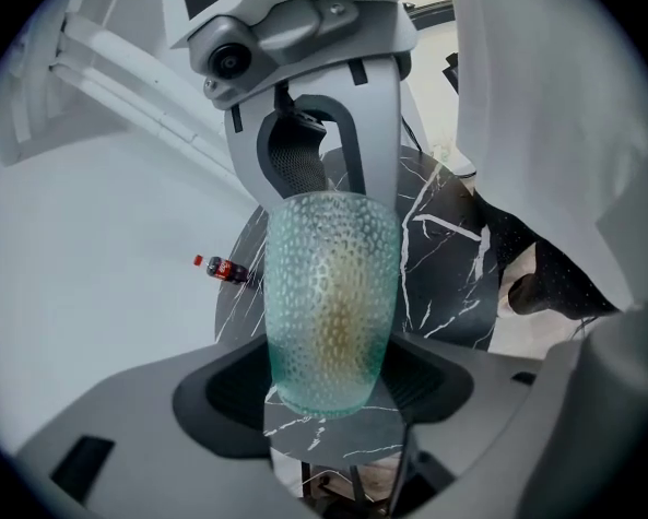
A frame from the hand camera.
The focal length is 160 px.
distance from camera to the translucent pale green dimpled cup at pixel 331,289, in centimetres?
~5.8 centimetres
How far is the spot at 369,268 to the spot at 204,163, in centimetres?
~81.0 centimetres
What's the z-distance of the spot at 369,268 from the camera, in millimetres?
~59 millimetres
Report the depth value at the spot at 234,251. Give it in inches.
~24.8 inches
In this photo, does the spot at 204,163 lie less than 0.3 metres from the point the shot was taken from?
Nope
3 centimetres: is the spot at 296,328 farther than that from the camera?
Yep
